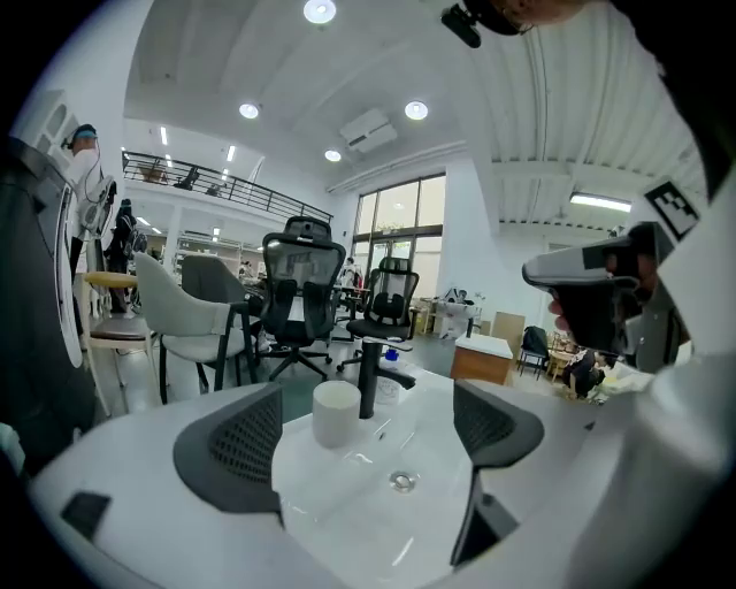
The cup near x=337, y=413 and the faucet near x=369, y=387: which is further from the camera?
The faucet.
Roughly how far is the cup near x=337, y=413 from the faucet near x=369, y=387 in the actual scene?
Around 0.11 meters.
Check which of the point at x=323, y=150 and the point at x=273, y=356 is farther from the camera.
The point at x=323, y=150.
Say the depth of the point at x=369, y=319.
Around 1.80 meters.
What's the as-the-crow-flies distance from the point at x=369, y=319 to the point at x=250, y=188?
Around 6.17 meters.
